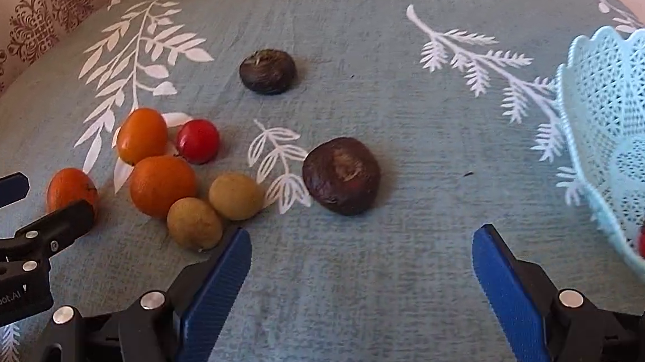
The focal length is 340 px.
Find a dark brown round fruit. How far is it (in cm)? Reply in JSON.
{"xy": [342, 174], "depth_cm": 16.5}
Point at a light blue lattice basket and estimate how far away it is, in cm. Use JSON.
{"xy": [643, 109], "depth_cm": 18.9}
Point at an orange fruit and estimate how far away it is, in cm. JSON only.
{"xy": [159, 179], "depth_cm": 15.4}
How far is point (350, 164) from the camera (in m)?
0.17
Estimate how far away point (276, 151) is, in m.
0.20
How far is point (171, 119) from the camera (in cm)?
22.9
